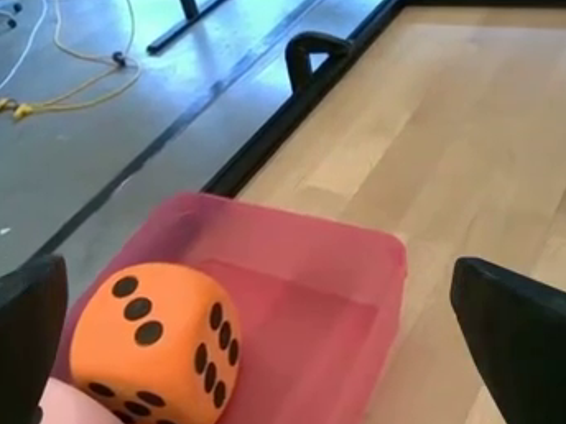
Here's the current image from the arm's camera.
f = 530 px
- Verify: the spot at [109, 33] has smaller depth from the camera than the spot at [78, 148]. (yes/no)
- No
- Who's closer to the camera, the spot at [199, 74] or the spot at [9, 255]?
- The spot at [9, 255] is nearer the lens.
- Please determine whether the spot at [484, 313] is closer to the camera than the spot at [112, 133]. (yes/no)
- Yes
